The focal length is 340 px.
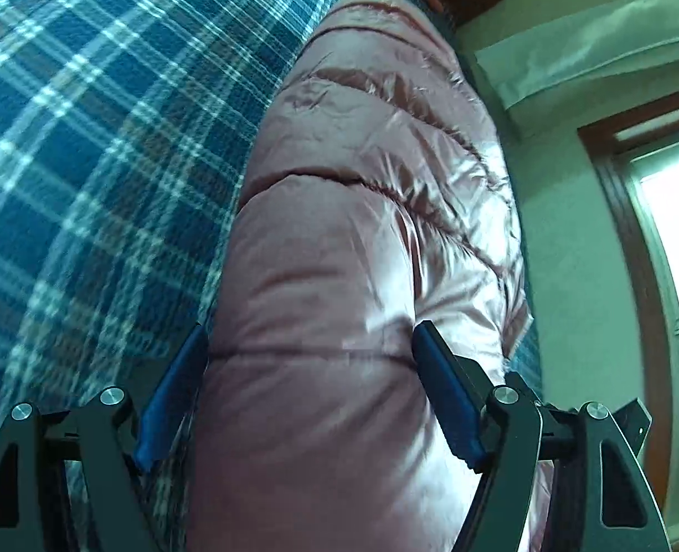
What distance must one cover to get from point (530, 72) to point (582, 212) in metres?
0.39

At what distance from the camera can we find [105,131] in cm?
10.7

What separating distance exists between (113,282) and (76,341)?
1.07 inches

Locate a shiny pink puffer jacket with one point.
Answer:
[366,193]

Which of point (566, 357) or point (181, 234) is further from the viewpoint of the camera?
point (566, 357)

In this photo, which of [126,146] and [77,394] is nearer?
[77,394]

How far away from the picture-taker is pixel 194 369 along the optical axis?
3.82 inches

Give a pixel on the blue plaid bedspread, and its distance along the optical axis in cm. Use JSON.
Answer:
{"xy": [34, 132], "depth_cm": 8.1}

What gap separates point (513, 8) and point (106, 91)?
1876 millimetres

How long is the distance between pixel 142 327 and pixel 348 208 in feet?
0.29

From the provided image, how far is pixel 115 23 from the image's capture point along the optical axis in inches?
4.24

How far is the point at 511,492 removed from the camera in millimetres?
50

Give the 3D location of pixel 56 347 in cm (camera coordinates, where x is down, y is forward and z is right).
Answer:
(2.7, 8.4, -9.3)

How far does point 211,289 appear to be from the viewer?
141 mm

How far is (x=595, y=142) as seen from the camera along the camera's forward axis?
2.393ft

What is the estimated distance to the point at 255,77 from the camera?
185mm

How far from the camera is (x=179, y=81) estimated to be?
0.14 meters

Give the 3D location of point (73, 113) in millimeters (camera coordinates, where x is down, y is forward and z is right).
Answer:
(-63, 95, -107)

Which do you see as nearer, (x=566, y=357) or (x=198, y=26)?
(x=198, y=26)
